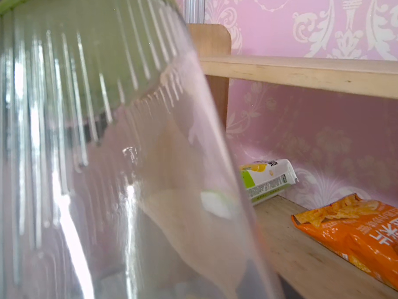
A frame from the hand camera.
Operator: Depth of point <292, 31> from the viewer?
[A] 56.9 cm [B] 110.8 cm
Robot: [A] 56.9 cm
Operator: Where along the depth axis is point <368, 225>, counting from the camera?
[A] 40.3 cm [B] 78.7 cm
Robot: [A] 40.3 cm
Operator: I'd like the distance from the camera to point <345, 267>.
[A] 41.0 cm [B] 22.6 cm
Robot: [A] 41.0 cm
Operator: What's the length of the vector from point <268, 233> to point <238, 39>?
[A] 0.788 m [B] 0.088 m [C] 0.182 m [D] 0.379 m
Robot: [D] 0.379 m
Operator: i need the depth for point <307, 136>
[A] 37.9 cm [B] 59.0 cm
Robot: [B] 59.0 cm
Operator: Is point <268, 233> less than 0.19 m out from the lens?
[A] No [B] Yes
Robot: [A] No
